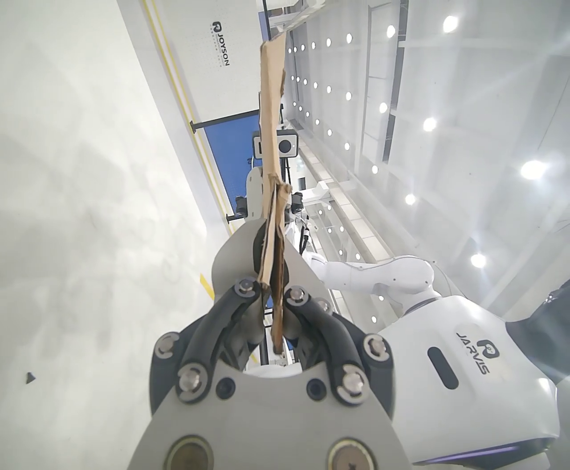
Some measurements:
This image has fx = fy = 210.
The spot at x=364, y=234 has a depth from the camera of 229.9 in.
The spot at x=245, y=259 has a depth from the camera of 4.3 in.
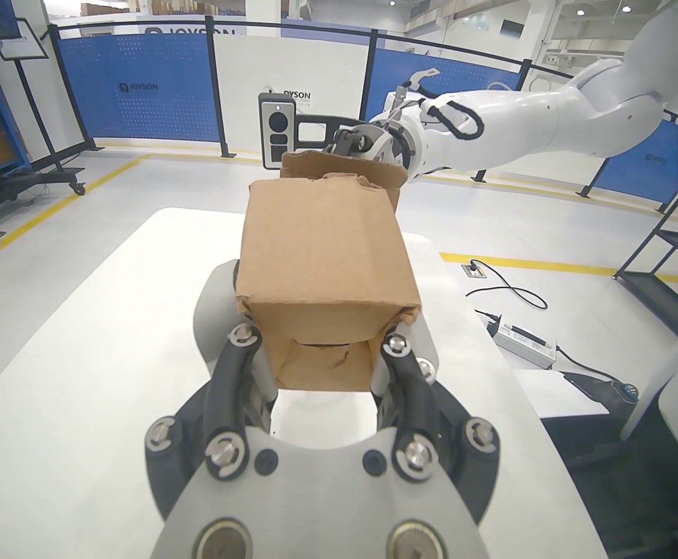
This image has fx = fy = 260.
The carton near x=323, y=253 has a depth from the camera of 4.1 in.
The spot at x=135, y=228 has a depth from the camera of 61.8 in.
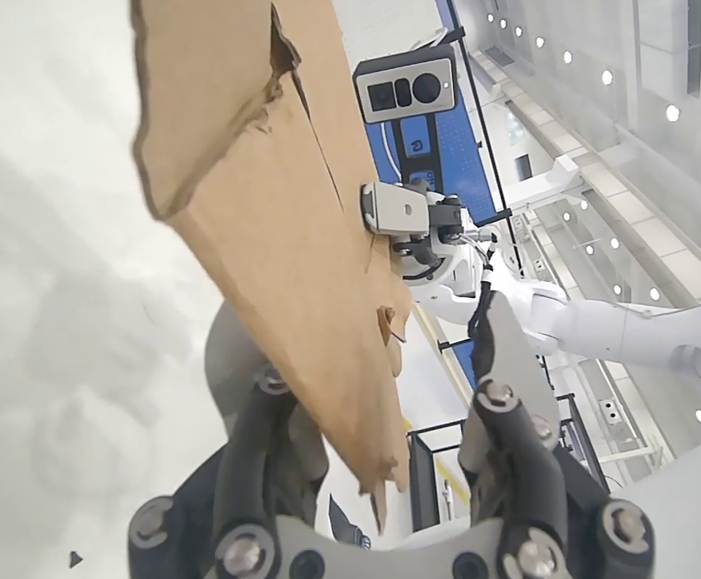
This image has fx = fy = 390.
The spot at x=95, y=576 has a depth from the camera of 8.1 in.
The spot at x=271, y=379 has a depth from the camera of 3.8 in.
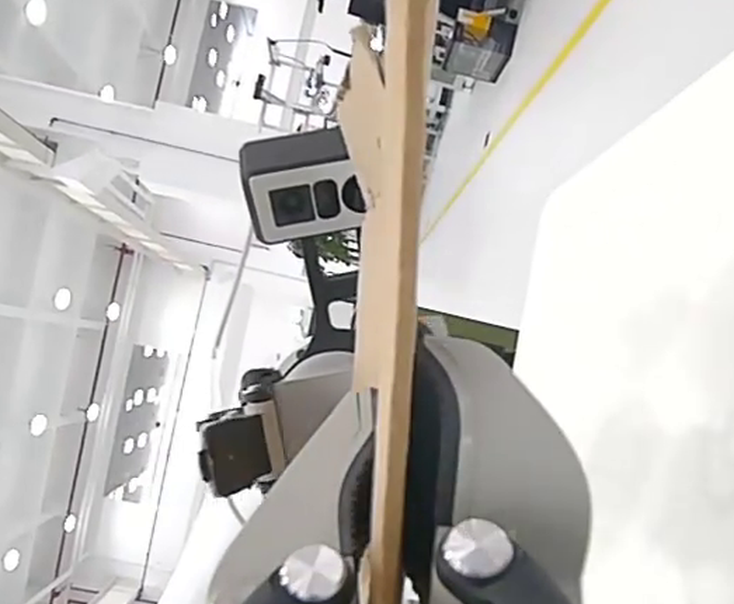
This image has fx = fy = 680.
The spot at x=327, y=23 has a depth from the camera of 220.5 in.
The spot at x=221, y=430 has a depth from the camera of 9.2 in.
